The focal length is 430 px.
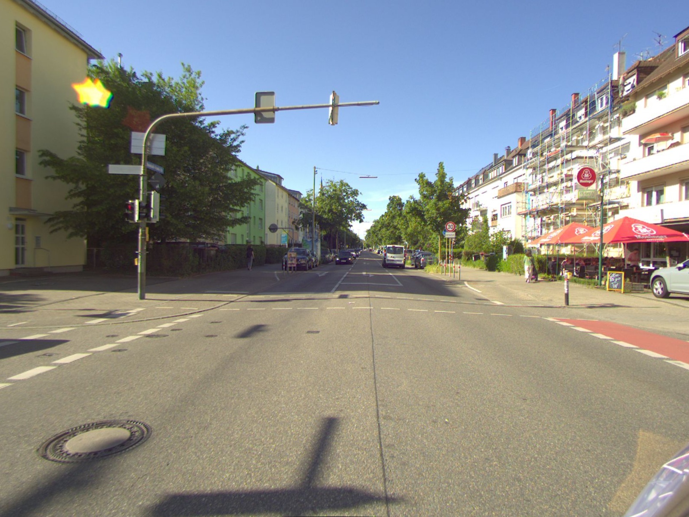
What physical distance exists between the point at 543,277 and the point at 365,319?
17.6 metres

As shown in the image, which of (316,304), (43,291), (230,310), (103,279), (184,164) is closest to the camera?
(230,310)

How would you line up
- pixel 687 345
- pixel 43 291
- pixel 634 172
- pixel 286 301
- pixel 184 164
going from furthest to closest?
1. pixel 634 172
2. pixel 184 164
3. pixel 43 291
4. pixel 286 301
5. pixel 687 345

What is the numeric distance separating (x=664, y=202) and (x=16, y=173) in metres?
32.7

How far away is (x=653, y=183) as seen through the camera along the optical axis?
26089mm

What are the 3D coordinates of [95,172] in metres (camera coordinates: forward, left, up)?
(17.31, 10.24, 3.43)

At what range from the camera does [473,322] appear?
29.3ft

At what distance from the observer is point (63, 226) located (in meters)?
20.2

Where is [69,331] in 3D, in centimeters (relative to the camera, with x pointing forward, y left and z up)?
(797, 520, -133)

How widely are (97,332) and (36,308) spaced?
4.47 m

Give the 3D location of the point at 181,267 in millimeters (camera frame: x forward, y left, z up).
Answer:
(20242, 7812, -396)

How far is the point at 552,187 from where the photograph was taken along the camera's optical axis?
36717 millimetres

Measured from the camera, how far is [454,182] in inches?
1178

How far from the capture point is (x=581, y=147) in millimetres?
34924

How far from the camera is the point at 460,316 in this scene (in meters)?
9.91

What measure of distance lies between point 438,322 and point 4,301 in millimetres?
11621

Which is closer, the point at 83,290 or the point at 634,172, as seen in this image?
the point at 83,290

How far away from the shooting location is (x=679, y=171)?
942 inches

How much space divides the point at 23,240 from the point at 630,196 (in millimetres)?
34916

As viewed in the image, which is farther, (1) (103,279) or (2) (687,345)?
(1) (103,279)

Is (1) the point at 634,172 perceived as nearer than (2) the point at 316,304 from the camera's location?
No

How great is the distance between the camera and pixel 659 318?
1096 cm

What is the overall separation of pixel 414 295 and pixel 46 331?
33.8ft
